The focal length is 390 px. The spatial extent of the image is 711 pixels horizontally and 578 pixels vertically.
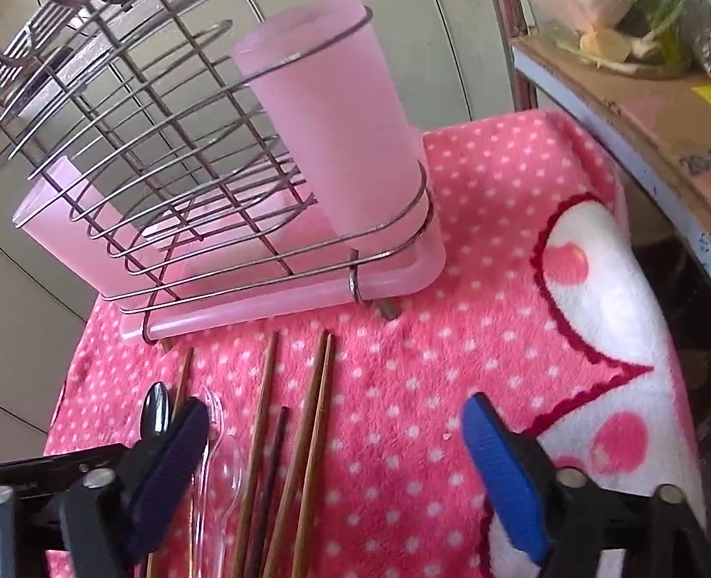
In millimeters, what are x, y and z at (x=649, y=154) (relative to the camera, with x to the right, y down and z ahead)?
(214, -98, 207)

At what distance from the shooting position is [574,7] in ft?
0.763

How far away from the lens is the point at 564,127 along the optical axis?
0.918 ft

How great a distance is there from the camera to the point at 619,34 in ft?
0.757

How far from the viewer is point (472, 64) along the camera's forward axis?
2.705ft

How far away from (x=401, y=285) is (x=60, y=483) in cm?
21.2

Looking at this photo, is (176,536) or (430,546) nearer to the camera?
(430,546)

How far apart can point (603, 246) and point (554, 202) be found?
4.8cm

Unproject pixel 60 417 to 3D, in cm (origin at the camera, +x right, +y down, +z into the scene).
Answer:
(-29.0, 12.7, 28.3)

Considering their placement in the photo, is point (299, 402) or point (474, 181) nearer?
point (299, 402)

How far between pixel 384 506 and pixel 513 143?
0.269m

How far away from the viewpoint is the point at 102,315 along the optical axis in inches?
13.89

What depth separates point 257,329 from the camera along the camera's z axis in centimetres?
26.8

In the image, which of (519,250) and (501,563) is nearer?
(501,563)

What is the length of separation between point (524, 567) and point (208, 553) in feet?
0.565

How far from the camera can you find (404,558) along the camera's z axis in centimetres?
14.8

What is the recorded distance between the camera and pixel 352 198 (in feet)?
0.596
